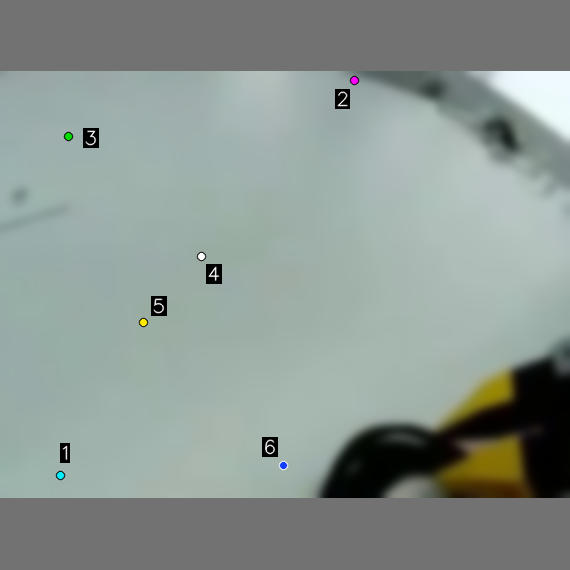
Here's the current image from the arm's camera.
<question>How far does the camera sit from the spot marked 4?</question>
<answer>~0.225 metres</answer>
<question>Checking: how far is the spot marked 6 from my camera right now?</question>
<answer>~0.144 metres</answer>
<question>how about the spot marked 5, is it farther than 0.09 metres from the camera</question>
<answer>Yes</answer>
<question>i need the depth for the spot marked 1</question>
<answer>~0.114 metres</answer>
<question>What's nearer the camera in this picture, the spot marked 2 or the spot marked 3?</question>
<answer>The spot marked 3</answer>
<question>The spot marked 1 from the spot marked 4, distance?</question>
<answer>~0.148 metres</answer>
